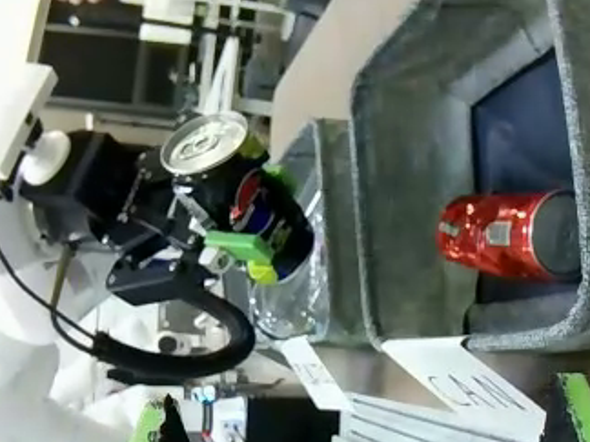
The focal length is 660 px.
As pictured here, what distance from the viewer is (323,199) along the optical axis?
0.564m

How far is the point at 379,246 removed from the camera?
0.504 metres

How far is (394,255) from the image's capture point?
1.665 feet

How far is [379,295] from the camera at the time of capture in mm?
501

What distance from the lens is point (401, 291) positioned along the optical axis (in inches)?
19.98

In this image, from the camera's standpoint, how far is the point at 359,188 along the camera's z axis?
19.51 inches
